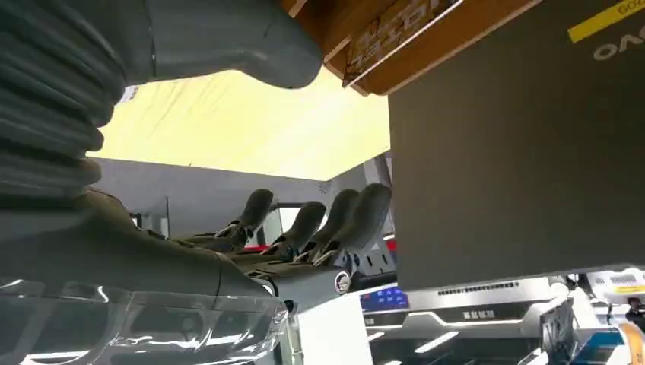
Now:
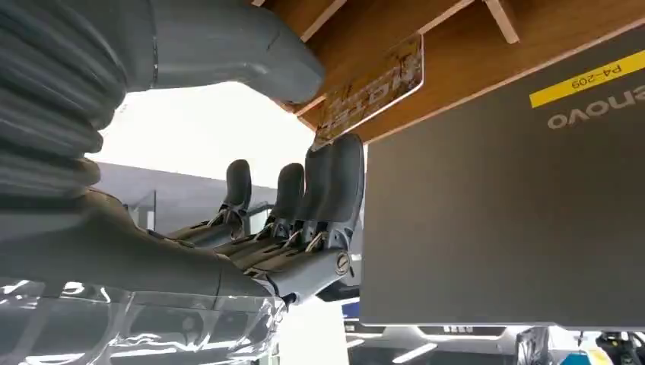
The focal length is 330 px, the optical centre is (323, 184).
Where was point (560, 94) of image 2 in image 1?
[605, 23]
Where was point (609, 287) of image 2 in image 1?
out of view
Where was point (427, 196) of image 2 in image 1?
[460, 152]
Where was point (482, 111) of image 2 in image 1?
[513, 57]
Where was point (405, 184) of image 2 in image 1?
[433, 144]
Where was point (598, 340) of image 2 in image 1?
[628, 315]
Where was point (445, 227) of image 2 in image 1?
[483, 181]
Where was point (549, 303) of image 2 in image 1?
[615, 244]
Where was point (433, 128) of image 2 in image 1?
[458, 83]
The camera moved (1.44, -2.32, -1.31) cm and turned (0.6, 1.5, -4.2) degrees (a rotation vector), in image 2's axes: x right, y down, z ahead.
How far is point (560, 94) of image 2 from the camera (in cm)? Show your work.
Same point in image 1: (605, 23)
Lens distortion: small
With the camera's turn undone = (605, 23) rotated by (-0.6, -1.5, 4.2) degrees = (600, 51)
Shift in y = 51 - 94 = -43 px
Pixels from centre = 51 - 184 = -133 px
Depth = (focal length * move down - pixels from centre * move ahead) / shift = (330 * (-2.32) - (-133) * (-1.31)) / (-43) = (-765.6 - 174.23) / (-43) = -939.83 / (-43) = 21.9 cm
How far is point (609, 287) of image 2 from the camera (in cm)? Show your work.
Same point in image 1: out of view, so can't triangulate
Depth by eye: about 16.2 cm
